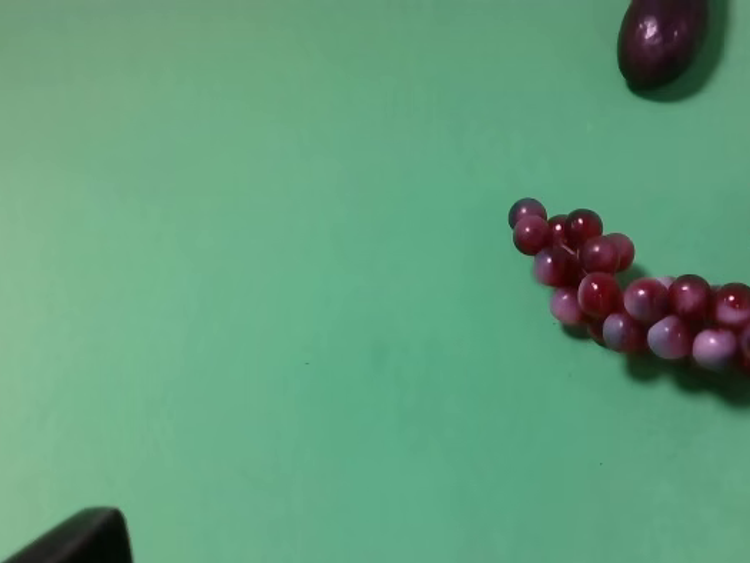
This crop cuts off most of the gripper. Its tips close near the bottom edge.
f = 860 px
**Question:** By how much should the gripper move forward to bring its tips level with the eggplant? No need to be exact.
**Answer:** About 345 millimeters.

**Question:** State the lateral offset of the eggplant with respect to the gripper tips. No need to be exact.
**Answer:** 96 millimeters to the right.

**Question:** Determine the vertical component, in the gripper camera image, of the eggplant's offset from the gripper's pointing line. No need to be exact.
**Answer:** 45 millimeters up.

